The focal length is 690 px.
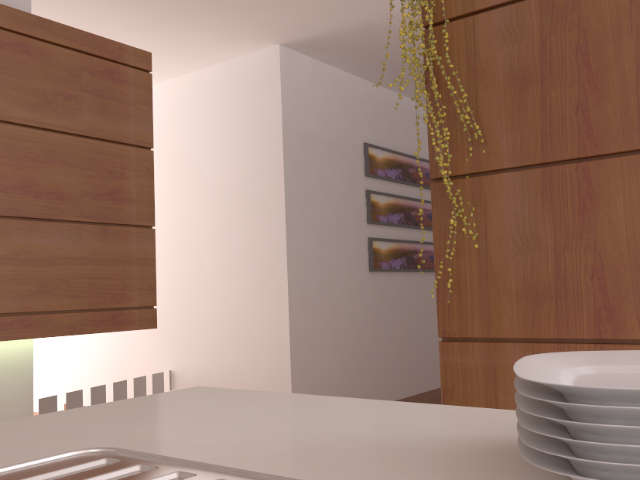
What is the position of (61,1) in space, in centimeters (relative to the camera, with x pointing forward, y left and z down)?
(356, 135, -125)

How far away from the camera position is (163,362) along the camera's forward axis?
4850 mm

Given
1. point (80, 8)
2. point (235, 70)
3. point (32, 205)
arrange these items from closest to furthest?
point (32, 205) < point (80, 8) < point (235, 70)

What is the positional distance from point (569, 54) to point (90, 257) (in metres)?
1.88

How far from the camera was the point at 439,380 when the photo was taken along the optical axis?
18.8 ft

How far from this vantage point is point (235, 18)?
12.7 feet

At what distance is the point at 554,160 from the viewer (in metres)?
1.57

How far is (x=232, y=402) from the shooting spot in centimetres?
83

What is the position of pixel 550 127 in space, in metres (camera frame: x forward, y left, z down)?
(1.58, -0.53, -0.26)

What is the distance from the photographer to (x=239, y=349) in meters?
4.43

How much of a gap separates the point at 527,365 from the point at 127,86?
2637 millimetres

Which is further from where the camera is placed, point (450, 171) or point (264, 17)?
point (264, 17)

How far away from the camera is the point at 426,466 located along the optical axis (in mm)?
505

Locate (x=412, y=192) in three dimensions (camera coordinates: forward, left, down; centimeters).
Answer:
(561, -76, -39)

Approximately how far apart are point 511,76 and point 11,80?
5.79 ft

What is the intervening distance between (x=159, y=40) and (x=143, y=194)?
1.66 m

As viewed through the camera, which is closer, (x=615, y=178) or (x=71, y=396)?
(x=615, y=178)

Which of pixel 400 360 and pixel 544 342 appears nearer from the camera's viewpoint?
pixel 544 342

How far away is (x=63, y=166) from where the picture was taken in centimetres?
258

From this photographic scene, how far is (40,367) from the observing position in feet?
18.9

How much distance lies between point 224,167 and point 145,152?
5.47 feet

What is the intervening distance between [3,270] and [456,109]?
1.63 meters

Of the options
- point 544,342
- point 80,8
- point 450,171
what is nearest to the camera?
point 544,342
